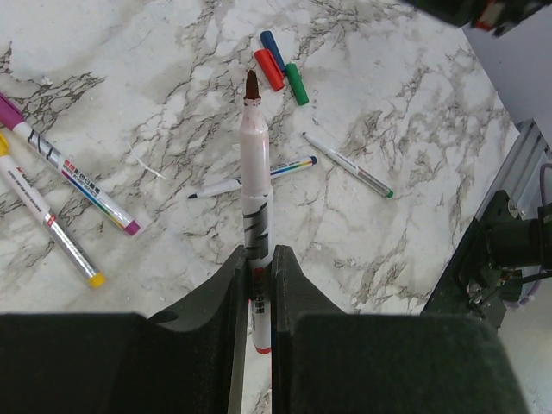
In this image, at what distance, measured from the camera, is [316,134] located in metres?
0.354

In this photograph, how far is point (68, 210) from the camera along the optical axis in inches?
8.98

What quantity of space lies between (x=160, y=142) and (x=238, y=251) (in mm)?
171

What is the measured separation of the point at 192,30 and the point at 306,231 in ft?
0.690

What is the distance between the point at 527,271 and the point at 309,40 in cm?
46.4

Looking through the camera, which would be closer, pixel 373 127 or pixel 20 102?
pixel 20 102

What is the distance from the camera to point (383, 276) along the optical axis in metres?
0.369

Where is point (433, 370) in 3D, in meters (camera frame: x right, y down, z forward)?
(0.014, 0.014, 0.030)

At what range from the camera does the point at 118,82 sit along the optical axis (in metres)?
0.260

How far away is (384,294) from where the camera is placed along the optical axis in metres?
0.365

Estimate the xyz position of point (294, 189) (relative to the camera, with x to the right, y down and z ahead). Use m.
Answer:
(0.015, -0.021, 0.327)

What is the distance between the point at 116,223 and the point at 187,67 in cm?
14.8

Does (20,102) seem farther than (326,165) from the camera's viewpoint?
No

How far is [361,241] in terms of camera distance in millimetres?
361

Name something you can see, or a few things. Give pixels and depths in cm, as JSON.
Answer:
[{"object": "marble table", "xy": [414, 112], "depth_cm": 44.9}, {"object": "yellow-capped pen", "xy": [47, 216], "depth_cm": 21.3}, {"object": "green cap", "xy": [297, 84], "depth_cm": 34.1}, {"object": "loose pen", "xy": [293, 167], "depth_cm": 32.3}, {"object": "blue cap", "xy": [273, 47], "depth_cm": 33.2}, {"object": "purple-capped pen", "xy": [71, 170], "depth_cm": 22.4}]

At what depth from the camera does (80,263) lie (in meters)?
0.218

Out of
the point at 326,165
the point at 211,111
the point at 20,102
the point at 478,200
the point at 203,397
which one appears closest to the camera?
the point at 203,397

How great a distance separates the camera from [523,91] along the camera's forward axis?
23.43 inches
